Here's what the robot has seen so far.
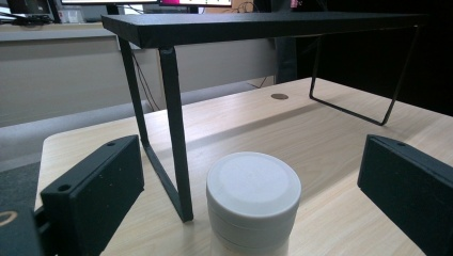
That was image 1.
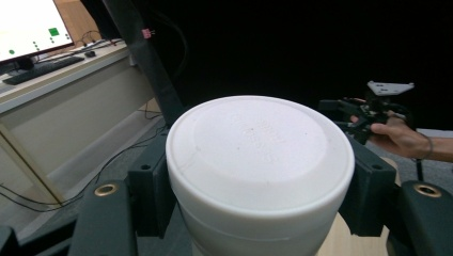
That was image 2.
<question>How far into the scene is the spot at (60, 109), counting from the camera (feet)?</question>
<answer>4.7 feet or so.</answer>
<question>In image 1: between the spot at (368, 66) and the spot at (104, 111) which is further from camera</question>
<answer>The spot at (104, 111) is farther.</answer>
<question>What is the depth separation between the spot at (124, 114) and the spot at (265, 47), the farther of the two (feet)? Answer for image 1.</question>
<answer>By about 2.1 feet.</answer>
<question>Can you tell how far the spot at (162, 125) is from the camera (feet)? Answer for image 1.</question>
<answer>Around 1.8 feet.</answer>
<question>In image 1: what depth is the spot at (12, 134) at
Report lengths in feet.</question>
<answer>Approximately 4.3 feet.</answer>
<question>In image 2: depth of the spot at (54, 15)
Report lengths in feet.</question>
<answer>Maybe 6.0 feet.</answer>
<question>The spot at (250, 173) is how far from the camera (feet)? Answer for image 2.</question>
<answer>0.2 feet from the camera.</answer>
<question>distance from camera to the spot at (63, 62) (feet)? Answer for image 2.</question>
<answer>That's 5.7 feet.</answer>
